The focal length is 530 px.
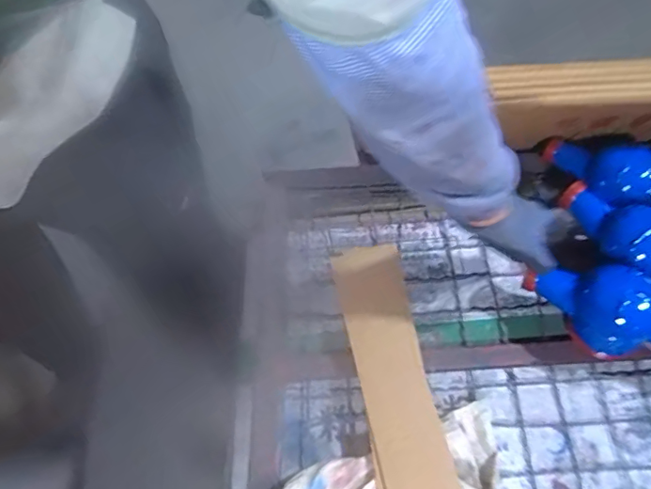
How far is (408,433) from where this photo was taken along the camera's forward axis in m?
0.550

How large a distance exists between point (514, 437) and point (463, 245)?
24.8 centimetres

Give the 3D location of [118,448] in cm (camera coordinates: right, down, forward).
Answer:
(-38.3, 37.9, 101.2)

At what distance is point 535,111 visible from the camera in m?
0.653

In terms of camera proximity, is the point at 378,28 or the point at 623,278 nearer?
the point at 378,28

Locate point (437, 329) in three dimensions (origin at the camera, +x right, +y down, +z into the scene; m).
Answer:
(0.141, 0.106, 0.651)

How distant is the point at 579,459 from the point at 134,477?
30.81 inches

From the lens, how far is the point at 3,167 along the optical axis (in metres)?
0.434

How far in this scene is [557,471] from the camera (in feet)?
1.811

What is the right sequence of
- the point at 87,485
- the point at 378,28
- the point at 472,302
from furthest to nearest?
the point at 87,485
the point at 472,302
the point at 378,28

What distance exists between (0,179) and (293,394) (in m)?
0.375

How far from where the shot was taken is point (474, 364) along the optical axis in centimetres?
62.2

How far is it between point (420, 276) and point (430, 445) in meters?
0.225

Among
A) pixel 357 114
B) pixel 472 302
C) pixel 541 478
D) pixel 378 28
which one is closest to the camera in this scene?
pixel 378 28

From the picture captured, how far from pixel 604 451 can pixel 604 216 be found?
0.883 feet

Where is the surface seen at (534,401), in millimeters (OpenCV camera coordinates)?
(239, 179, 592)

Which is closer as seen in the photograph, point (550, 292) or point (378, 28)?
point (378, 28)

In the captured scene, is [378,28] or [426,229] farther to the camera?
[426,229]

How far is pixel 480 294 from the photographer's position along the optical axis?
26.26 inches

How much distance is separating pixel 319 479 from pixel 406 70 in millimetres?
416

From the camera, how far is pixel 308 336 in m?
0.677

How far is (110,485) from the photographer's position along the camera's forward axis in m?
0.993

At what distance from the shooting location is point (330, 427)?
0.605 meters
